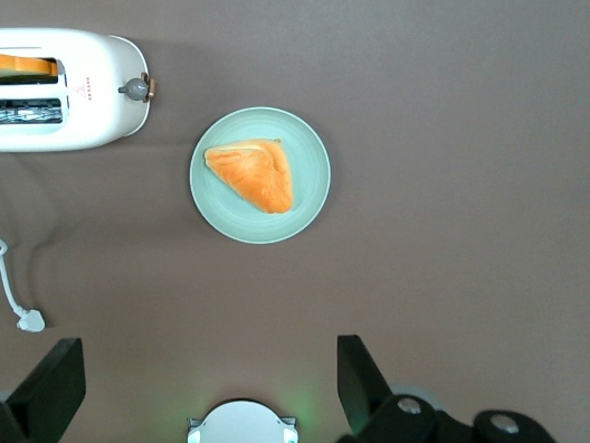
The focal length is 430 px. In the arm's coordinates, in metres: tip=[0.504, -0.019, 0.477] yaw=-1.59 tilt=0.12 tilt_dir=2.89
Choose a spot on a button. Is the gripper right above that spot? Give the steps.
Button: at (136, 88)
Where the gripper would land: (244, 142)
Gap right in the image ≈ -0.114 m
Gap up in the image ≈ 0.080 m
Image right, in the arm's axes = (cos(yaw), sin(yaw)) = (cos(-1.59), sin(-1.59)) = (-0.019, -1.000)
Image up, in the arm's axes = (-sin(yaw), cos(yaw)) = (1.000, -0.019)
Move = gap right × image right + gap up × image up = -0.114 × (-0.019, -1.000) + 0.080 × (1.000, -0.019) = (0.082, 0.112) m
Target = tip + move = (0.504, -0.019) + (0.082, 0.112) = (0.586, 0.093) m
Distance to move = √(0.082² + 0.112²) = 0.139 m
Lined up (within 0.02 m)? 0.139 ≥ 0.02, so no
